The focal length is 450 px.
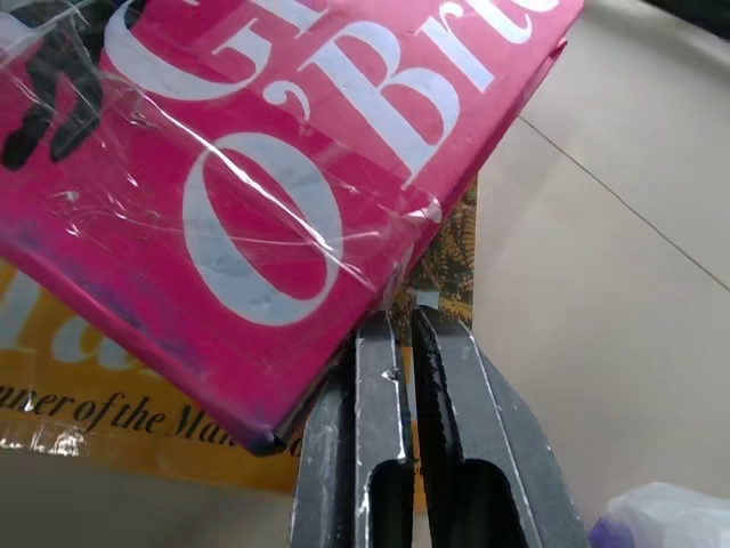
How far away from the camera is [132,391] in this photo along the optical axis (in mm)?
103

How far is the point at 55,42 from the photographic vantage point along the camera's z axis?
0.321 ft

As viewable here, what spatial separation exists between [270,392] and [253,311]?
0.052 ft

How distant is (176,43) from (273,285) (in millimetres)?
63

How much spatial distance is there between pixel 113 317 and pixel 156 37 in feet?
0.217

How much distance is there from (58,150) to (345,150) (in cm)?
5.9

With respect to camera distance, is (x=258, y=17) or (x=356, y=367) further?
(x=258, y=17)

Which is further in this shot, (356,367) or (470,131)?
(470,131)

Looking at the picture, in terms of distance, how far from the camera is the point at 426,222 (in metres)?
0.098

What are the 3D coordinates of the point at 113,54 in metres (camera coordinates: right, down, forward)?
(-0.055, -0.049, 0.100)

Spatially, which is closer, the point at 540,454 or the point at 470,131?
the point at 540,454

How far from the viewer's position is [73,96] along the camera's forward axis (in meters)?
0.095

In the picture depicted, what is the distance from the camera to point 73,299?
8.2cm

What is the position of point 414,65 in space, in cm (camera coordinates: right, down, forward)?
(1.4, -5.2, 11.1)

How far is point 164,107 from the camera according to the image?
0.099 m

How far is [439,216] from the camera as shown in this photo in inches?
3.93

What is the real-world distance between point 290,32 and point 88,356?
9.1 centimetres

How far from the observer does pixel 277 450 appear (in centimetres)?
8.0

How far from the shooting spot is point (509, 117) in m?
0.114

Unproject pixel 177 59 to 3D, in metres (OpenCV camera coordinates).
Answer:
(-0.042, -0.049, 0.102)
